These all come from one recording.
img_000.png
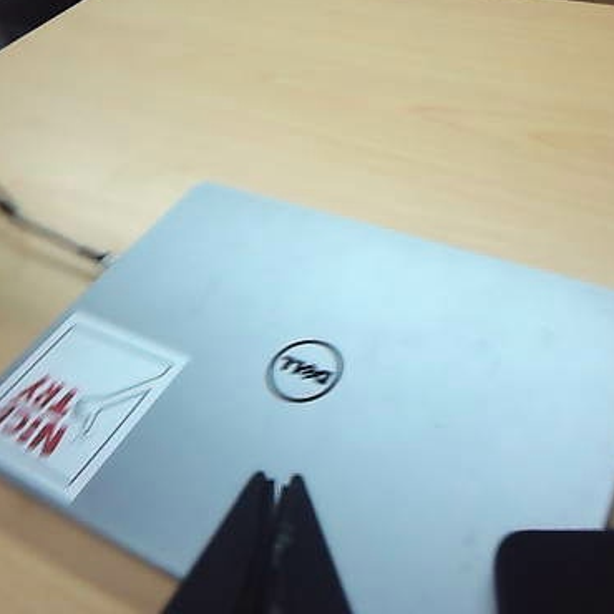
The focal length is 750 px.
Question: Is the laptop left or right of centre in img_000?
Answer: Right

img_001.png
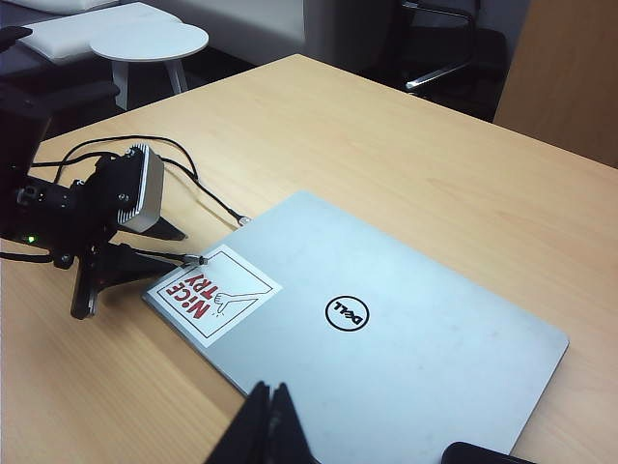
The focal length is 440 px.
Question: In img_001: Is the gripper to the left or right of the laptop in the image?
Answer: Left

